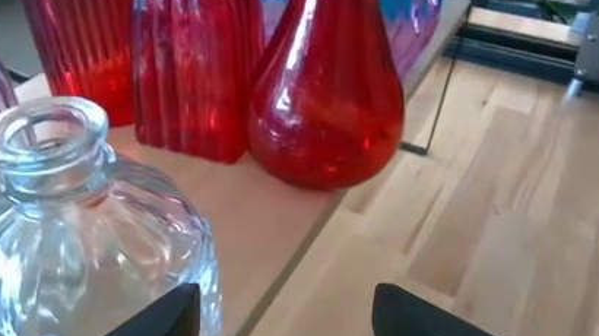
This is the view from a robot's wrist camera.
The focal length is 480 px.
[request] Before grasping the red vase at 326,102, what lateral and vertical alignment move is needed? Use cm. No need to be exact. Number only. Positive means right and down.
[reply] [2, -4]
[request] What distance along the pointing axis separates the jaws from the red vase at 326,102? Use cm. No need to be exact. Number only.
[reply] 9
